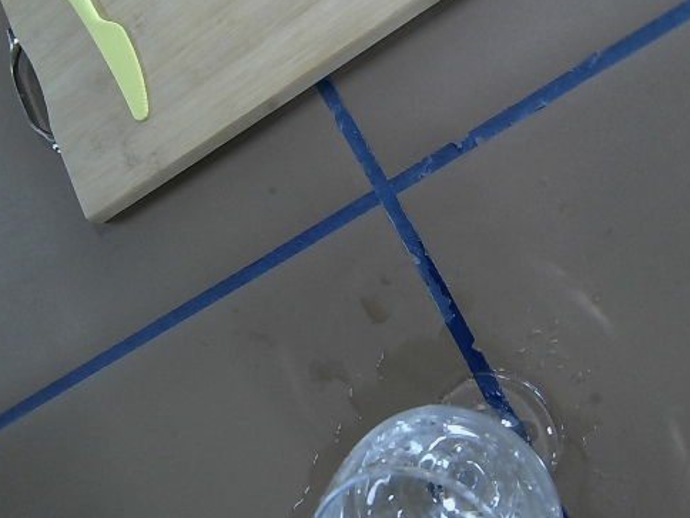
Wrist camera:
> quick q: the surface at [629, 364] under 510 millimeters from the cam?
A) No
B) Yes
B)
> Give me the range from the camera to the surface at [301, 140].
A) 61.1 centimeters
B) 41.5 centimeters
B)
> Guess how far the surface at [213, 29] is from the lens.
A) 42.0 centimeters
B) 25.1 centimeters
A)
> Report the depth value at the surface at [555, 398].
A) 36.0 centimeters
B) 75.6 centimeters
A)
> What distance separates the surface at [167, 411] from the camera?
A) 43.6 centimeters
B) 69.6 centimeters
A)
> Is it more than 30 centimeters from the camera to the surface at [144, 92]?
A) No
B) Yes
B)
